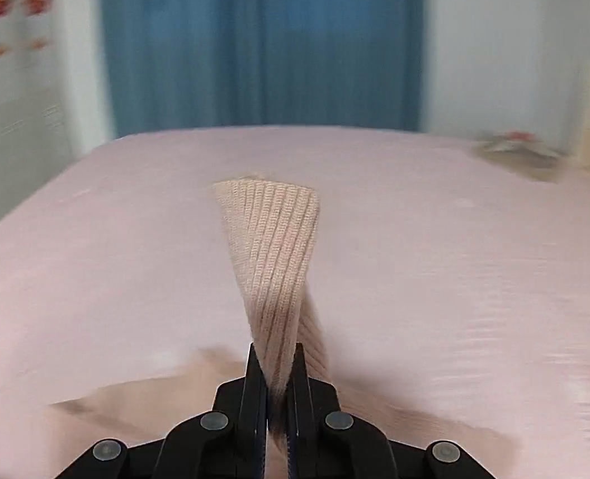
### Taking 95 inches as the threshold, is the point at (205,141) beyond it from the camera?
Nope

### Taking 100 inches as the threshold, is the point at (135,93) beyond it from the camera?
Nope

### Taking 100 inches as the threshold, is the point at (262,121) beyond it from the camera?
Nope

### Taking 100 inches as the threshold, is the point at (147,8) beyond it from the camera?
Nope

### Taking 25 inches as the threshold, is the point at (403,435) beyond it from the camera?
Nope

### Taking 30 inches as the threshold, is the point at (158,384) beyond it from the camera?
Nope

